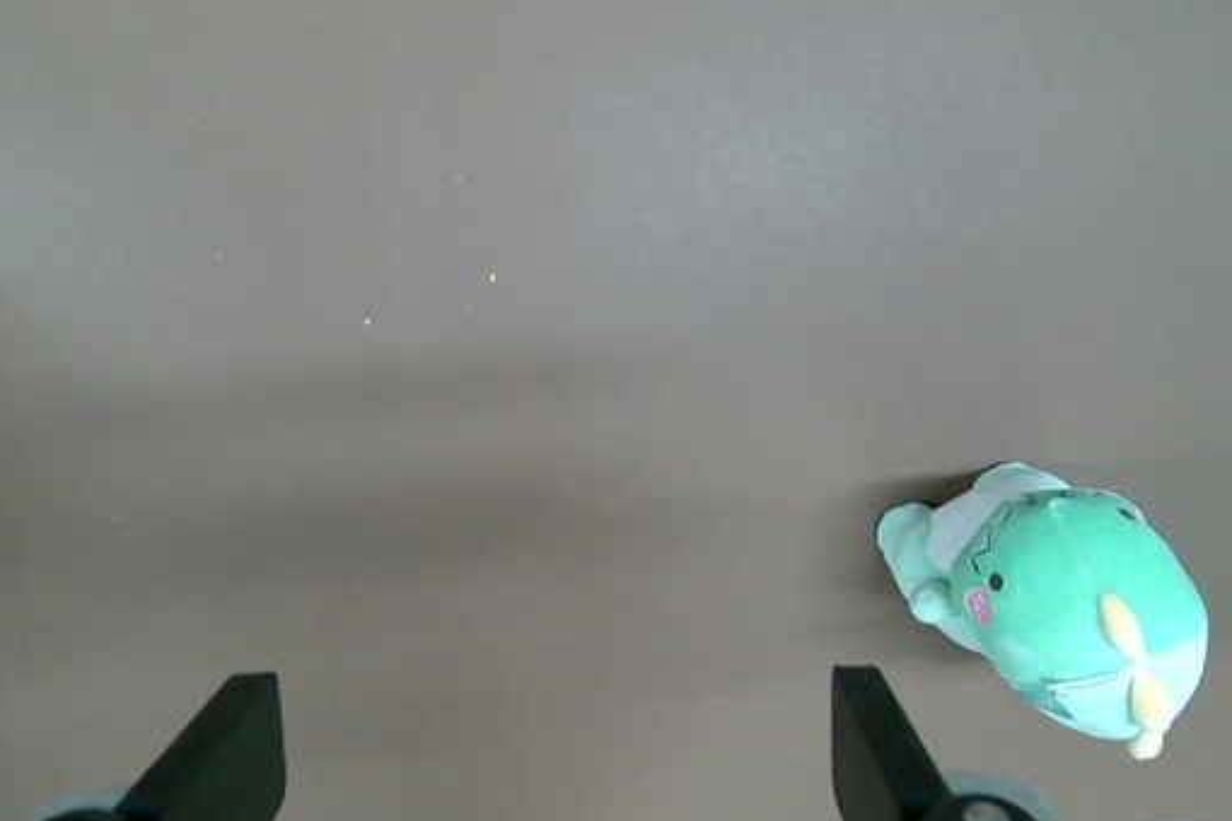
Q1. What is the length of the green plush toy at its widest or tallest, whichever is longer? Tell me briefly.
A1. Measured along its longest side, the green plush toy is about 15cm.

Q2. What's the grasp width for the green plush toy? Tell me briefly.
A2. The span of the green plush toy from edge to edge is 10cm.

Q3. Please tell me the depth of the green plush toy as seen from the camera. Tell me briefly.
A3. The green plush toy lies at roughly 41cm from the camera.

